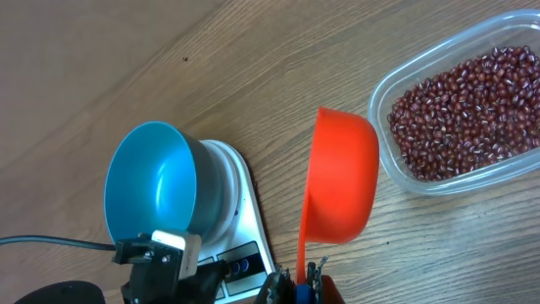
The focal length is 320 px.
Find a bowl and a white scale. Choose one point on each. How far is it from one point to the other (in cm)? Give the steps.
Bowl: pixel (535, 28), depth ≈ 24.0 cm
White scale: pixel (237, 245), depth ≈ 39.9 cm
Difference across the image ≈ 33.0 cm
Depth difference = 39.9 - 24.0 = 15.9 cm
Total distance = √(difference across the image² + depth difference²) = √(33.0² + 15.9²) = 36.6 cm
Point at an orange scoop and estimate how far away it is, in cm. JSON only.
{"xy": [339, 192], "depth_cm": 11.0}
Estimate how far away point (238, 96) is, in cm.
45.6
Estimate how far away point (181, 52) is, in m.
0.53
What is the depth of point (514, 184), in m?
0.29
